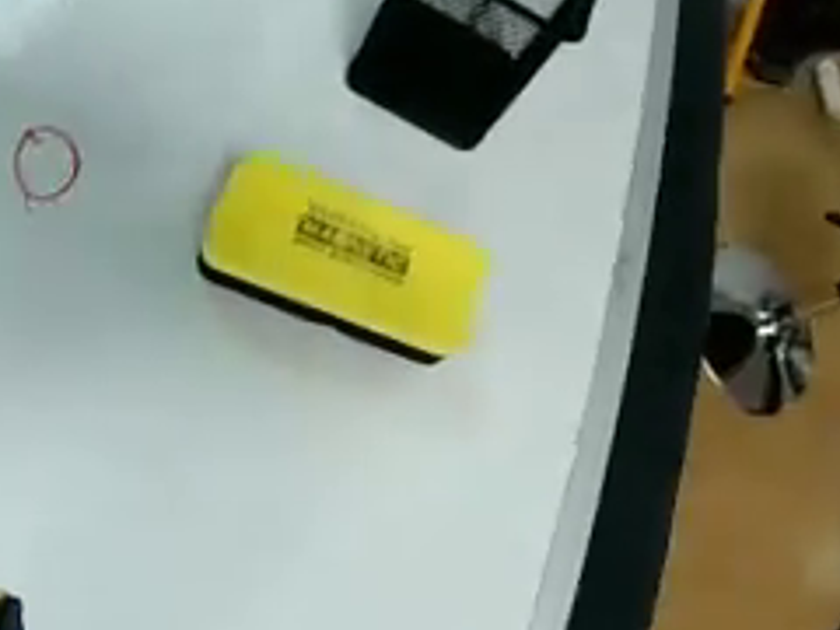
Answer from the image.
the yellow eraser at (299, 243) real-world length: 10.8 cm.
